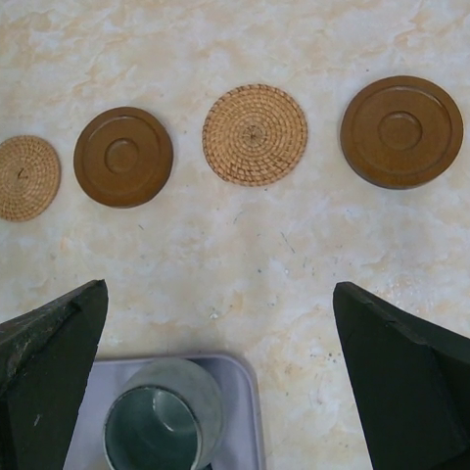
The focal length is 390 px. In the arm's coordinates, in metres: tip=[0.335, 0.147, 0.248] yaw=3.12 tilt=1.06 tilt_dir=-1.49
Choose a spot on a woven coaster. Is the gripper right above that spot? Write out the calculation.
Woven coaster: pixel (255, 134)
Going straight down, the gripper lands at: (268, 299)
Gap right in the picture ≈ -0.010 m
Gap up in the picture ≈ 0.164 m
Picture right, in the arm's axes = (cos(yaw), sin(yaw)) = (cos(3.12), sin(3.12)) = (-1.000, 0.022)
Picture up, in the arm's axes = (-sin(yaw), cos(yaw)) = (-0.022, -1.000)
Move = gap right * picture right + gap up * picture up = -0.010 * (-1.000, 0.022) + 0.164 * (-0.022, -1.000) = (0.006, -0.164) m
Goal = tip + move = (0.335, 0.147) + (0.006, -0.164) = (0.341, -0.017) m
Distance to move = sqrt(0.006^2 + (-0.164)^2) = 0.164 m
Lined up (within 0.02 m)? 0.164 >= 0.02, so no
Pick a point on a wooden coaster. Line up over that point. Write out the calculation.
Wooden coaster: pixel (402, 122)
Going straight down, the gripper lands at: (268, 299)
Gap right in the picture ≈ 0.132 m
Gap up in the picture ≈ 0.165 m
Picture right, in the arm's axes = (cos(yaw), sin(yaw)) = (cos(3.12), sin(3.12)) = (-1.000, 0.022)
Picture up, in the arm's axes = (-sin(yaw), cos(yaw)) = (-0.022, -1.000)
Move = gap right * picture right + gap up * picture up = 0.132 * (-1.000, 0.022) + 0.165 * (-0.022, -1.000) = (-0.136, -0.162) m
Goal = tip + move = (0.335, 0.147) + (-0.136, -0.162) = (0.199, -0.015) m
Distance to move = sqrt((-0.136)^2 + (-0.162)^2) = 0.212 m
Lined up to begin with (within 0.02 m)? 0.212 >= 0.02, so no
